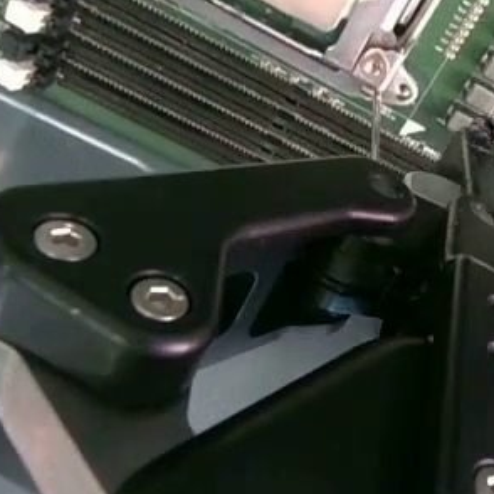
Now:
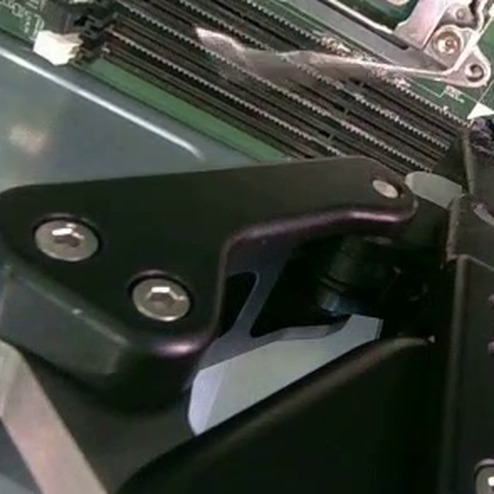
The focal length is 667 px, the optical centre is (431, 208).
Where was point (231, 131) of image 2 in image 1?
[180, 149]
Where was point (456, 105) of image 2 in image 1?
[387, 122]
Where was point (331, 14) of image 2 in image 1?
[267, 40]
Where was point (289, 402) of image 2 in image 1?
on the gripper
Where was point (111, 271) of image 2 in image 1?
on the gripper
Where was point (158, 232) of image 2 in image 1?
on the gripper
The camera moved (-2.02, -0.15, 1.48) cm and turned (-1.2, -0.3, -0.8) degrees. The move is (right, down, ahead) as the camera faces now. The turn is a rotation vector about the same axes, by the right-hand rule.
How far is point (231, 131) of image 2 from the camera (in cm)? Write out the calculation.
Match in image 1: (180, 149)
Lens distortion: small
Corrected for the turn = (180, 149) rotated by (1.2, 0.3, 0.8) degrees = (184, 132)
Shift in x = 184 - 231 = -47 px
Pixels from centre = 184 - 431 = -247 px
Depth = (focal length · move right - pixels from centre · move ahead) / shift = (667 · (-2.02) - (-247) · 1.48) / (-47) = (-1347.34 - (-365.56)) / (-47) = -981.78 / (-47) = 20.9 cm
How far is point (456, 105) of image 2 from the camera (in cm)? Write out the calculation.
Match in image 1: (387, 122)
Lens distortion: small
Corrected for the turn = (387, 122) rotated by (1.2, 0.3, 0.8) degrees = (392, 107)
Shift in x = 392 - 456 = -64 px
Pixels from centre = 392 - 431 = -39 px
Depth = (focal length · move right - pixels from centre · move ahead) / shift = (667 · (-2.02) - (-39) · 1.48) / (-64) = (-1347.34 - (-57.72)) / (-64) = -1289.62 / (-64) = 20.2 cm
